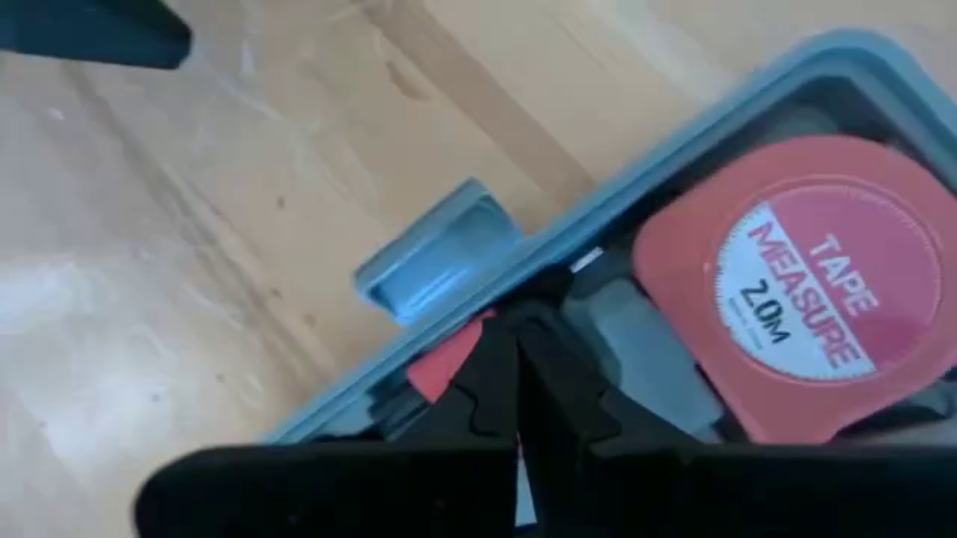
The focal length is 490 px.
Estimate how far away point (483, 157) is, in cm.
14.8
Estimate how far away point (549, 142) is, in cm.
14.2
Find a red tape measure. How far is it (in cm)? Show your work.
Pixel: (815, 292)
Opposite edges: (740, 158), (907, 395)
Span in the image = √((907 − 740)² + (395 − 158)²) = 290 px
Real span ≈ 5.6 cm
Depth = focal length × real span / span in the image = 490 × 5.6 / 290 = 9.5 cm
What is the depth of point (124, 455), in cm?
19.4
